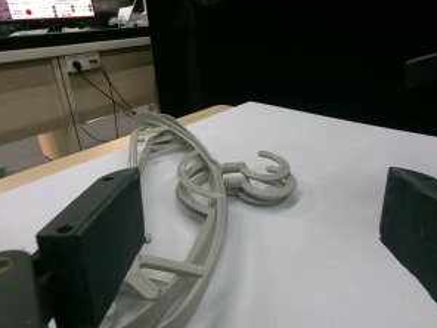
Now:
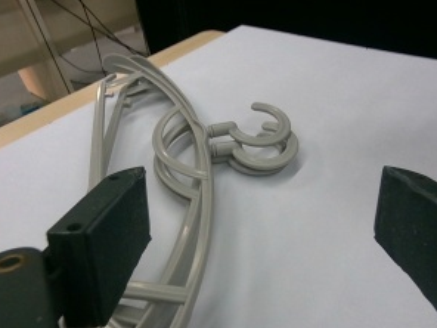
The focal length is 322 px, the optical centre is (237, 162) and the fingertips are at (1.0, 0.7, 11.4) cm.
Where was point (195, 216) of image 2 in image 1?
[211, 225]
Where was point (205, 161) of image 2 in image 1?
[220, 187]
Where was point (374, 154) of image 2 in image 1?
[359, 194]
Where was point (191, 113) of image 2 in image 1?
[208, 155]
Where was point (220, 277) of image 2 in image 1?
[229, 273]
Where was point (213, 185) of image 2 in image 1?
[226, 207]
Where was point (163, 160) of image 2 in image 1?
[185, 184]
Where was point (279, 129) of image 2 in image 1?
[280, 170]
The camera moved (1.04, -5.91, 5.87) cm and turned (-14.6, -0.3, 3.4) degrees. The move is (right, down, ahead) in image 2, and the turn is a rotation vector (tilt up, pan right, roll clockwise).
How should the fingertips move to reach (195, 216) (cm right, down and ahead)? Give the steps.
Match in image 1: (211, 225)
Lens distortion: small
With the camera's turn undone = (211, 225) rotated by (14.6, 0.3, -3.4) degrees = (214, 144)
Parallax in y = 144 - 216 = -72 px
Pixels from centre = 144 - 162 = -18 px
Depth = (focal length * move down - pixels from centre * move ahead) / parallax = (322 * (-5.91) - (-18) * 5.87) / (-72) = (-1903.02 - (-105.66)) / (-72) = -1797.36 / (-72) = 25.0 cm
Right of the camera = (x - centre x) * depth / focal length = (195 - 237) * 25.0 / 322 = -3.3 cm
Down from the camera = (y - centre y) * depth / focal length = (216 - 162) * 25.0 / 322 = 4.2 cm
From the fingertips = (right, down, depth) - fingertips = (-3.3, 4.2, 25.0) - (1.0, 0.7, 11.4) = (-4.3, 3.5, 13.6) cm
Is that point where the fingertips would close? no
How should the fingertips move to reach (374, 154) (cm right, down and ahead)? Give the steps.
Match in image 1: (359, 194)
Lens distortion: small
With the camera's turn undone = (359, 194) rotated by (14.6, 0.3, -3.4) degrees = (361, 104)
Parallax in y = 104 - 154 = -50 px
Pixels from centre = 104 - 162 = -58 px
Depth = (focal length * move down - pixels from centre * move ahead) / parallax = (322 * (-5.91) - (-58) * 5.87) / (-50) = (-1903.02 - (-340.46)) / (-50) = -1562.56 / (-50) = 31.3 cm
Right of the camera = (x - centre x) * depth / focal length = (374 - 237) * 31.3 / 322 = 13.3 cm
Down from the camera = (y - centre y) * depth / focal length = (154 - 162) * 31.3 / 322 = -0.8 cm
From the fingertips = (right, down, depth) - fingertips = (13.3, -0.8, 31.3) - (1.0, 0.7, 11.4) = (12.3, -1.5, 19.9) cm
Is that point where the fingertips would close? no
